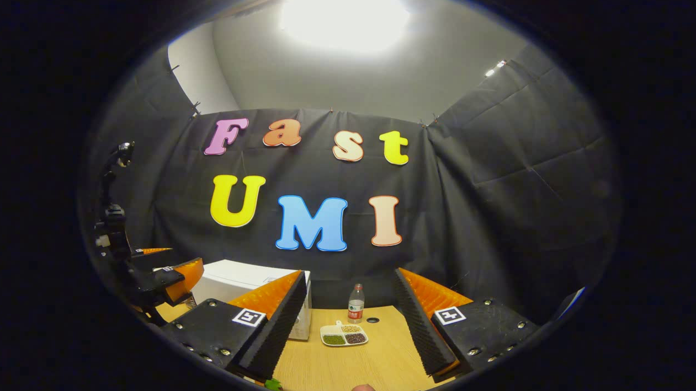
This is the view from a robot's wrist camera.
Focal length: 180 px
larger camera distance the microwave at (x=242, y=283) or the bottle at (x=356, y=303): bottle
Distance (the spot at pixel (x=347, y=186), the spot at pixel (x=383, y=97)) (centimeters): 188.7
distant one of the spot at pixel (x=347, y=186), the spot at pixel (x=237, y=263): spot at pixel (x=347, y=186)
